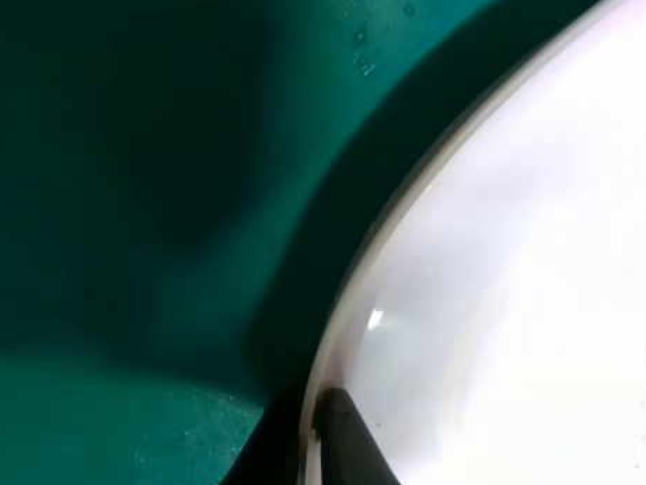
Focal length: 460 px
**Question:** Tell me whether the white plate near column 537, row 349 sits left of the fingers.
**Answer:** Nope

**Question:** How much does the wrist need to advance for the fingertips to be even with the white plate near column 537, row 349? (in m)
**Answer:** About 0.01 m.

